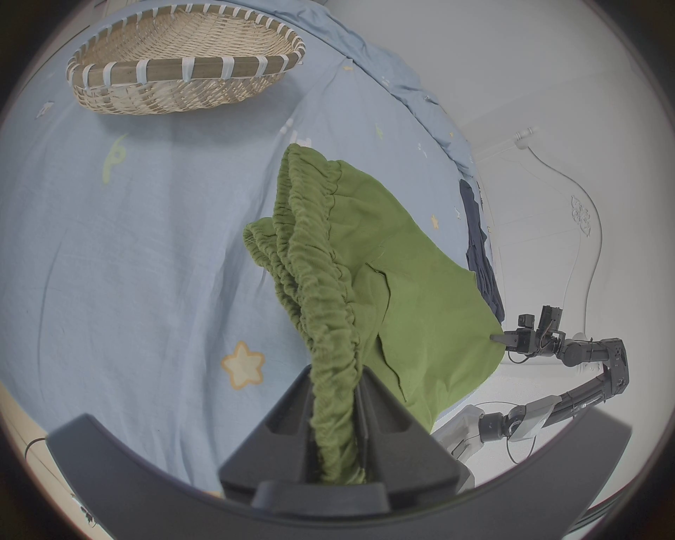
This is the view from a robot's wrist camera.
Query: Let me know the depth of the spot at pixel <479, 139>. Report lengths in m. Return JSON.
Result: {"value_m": 1.043}
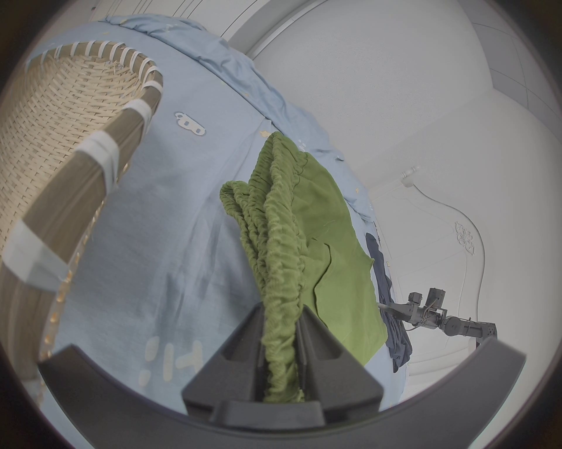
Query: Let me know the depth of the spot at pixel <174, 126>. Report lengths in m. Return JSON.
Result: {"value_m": 0.143}
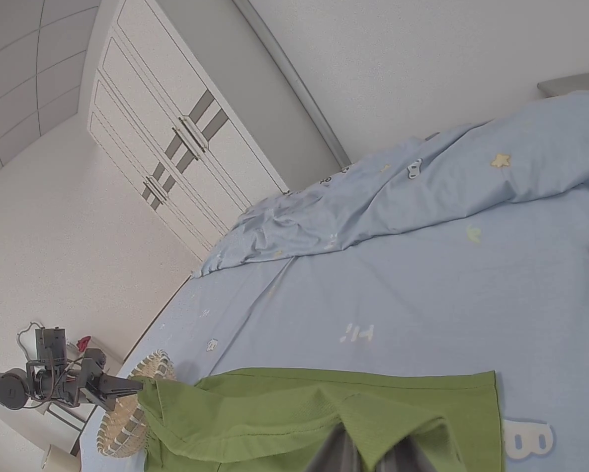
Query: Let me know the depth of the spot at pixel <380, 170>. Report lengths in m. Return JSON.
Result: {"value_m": 0.610}
